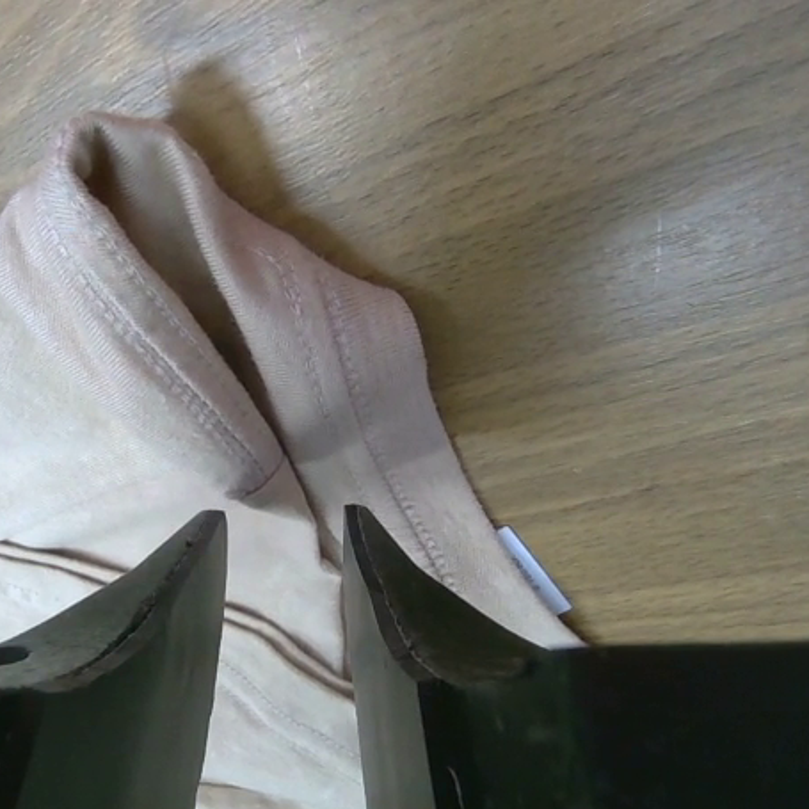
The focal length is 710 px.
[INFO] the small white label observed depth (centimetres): 17
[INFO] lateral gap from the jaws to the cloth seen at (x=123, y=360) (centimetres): 3 left
